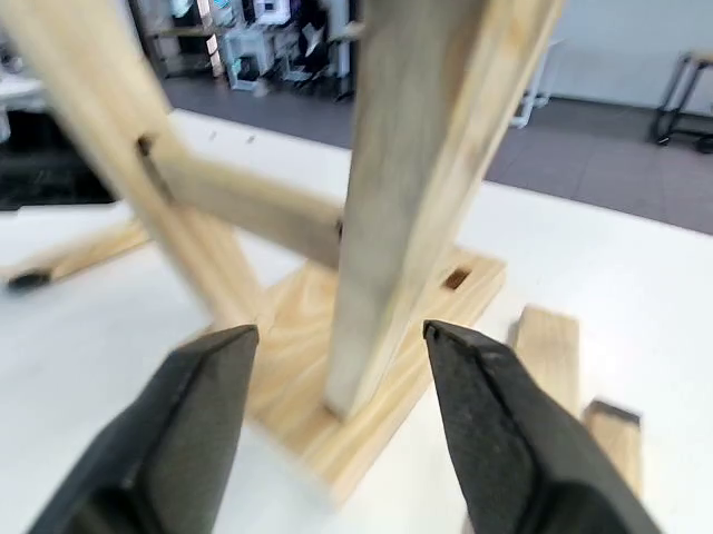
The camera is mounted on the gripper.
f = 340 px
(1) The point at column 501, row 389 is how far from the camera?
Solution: 6.2 centimetres
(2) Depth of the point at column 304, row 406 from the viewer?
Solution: 19.3 centimetres
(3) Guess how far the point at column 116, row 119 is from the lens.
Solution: 13.9 centimetres
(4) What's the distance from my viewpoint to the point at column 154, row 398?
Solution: 6.0 centimetres
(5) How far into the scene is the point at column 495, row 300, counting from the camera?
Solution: 29.1 centimetres
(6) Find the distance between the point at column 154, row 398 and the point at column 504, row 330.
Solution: 25.6 centimetres
